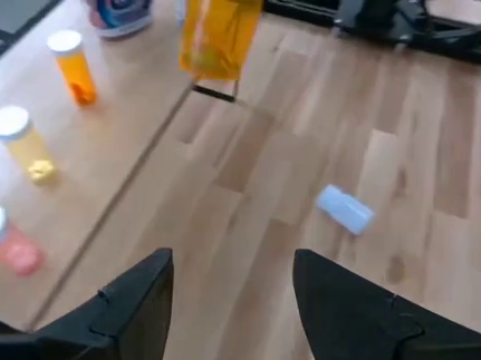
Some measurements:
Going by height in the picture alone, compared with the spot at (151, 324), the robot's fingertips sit higher.
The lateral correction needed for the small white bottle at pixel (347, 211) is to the right.
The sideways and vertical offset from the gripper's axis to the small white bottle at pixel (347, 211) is 15 cm right and 9 cm down.
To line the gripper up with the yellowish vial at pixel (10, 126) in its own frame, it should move 14 cm left and 2 cm up.
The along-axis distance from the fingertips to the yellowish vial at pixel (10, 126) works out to 15 cm.
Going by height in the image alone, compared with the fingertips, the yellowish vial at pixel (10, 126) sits higher.
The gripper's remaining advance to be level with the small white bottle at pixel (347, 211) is 29 cm.
